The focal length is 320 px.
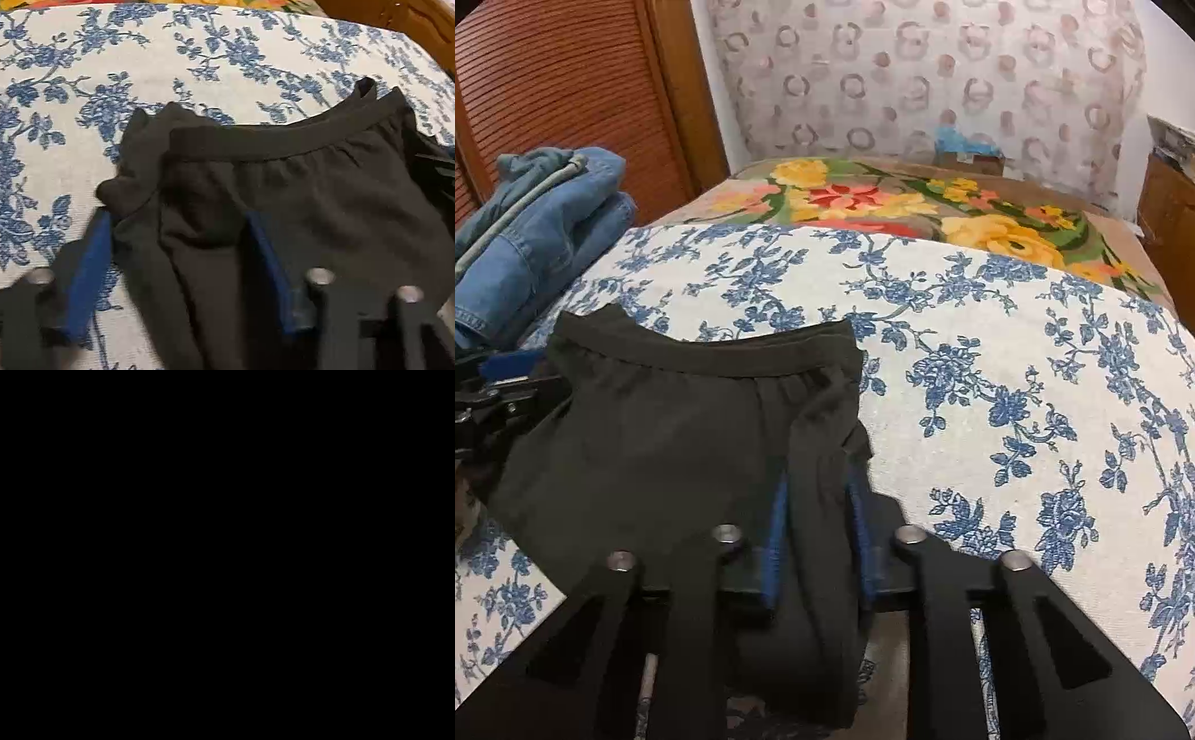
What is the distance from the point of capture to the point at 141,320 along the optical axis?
11.2 cm

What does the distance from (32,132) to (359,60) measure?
28.3cm

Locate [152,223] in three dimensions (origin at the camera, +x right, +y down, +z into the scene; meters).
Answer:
(-0.030, 0.016, 0.125)

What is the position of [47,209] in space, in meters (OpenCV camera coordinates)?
(-0.076, 0.013, 0.120)

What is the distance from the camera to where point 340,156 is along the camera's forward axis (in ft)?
0.530

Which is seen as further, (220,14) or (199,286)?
(220,14)

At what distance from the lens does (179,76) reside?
18.5 centimetres

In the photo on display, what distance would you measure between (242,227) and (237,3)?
0.906 m

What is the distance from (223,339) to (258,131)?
9.0cm

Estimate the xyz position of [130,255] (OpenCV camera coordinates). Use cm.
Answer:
(-3.7, 2.8, 11.7)

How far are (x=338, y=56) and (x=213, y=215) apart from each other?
8.38 inches

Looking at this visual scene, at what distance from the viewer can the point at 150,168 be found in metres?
0.128

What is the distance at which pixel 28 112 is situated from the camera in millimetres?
139

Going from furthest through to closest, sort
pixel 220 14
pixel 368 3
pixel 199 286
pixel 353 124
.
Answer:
1. pixel 368 3
2. pixel 220 14
3. pixel 353 124
4. pixel 199 286

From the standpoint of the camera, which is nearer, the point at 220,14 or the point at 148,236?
the point at 148,236

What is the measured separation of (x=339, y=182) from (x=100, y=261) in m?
0.116

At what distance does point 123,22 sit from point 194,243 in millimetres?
168

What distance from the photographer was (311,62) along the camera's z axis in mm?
238

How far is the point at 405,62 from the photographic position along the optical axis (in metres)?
0.313

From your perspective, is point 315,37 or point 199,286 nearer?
point 199,286

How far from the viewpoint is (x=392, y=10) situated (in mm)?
1129

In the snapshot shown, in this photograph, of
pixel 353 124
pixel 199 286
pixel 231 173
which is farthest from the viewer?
pixel 353 124

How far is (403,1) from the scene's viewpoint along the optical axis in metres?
1.064
